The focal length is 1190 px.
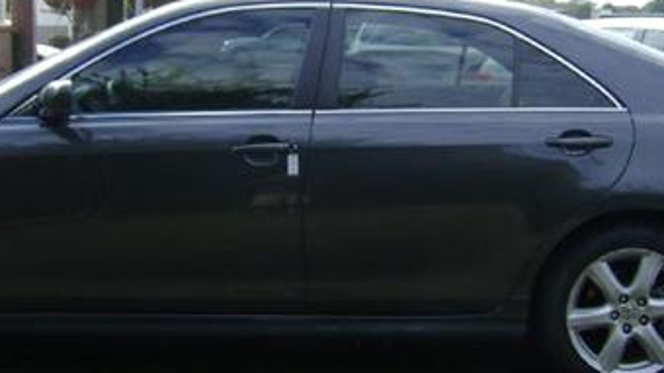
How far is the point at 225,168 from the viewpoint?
4569 mm

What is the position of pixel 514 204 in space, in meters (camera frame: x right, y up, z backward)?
(0.71, -0.07, -4.63)

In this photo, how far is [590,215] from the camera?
15.2ft

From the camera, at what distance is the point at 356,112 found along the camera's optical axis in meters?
4.68

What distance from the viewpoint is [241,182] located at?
4.57 m

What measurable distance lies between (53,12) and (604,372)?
49490 mm

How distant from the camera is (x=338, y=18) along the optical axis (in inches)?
188

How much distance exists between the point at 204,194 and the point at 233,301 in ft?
1.46

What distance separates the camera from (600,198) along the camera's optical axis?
4.62 meters

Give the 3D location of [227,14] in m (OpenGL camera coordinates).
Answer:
(-0.42, 0.70, -4.78)

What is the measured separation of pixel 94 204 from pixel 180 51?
0.71 meters

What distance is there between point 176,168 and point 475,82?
1.24 metres

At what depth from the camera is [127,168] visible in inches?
180

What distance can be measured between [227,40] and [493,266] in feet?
4.55

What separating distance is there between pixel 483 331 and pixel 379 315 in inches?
16.4

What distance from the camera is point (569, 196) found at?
462cm

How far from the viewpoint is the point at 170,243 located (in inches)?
181

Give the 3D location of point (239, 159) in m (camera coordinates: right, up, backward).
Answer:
(-0.36, 0.11, -4.57)
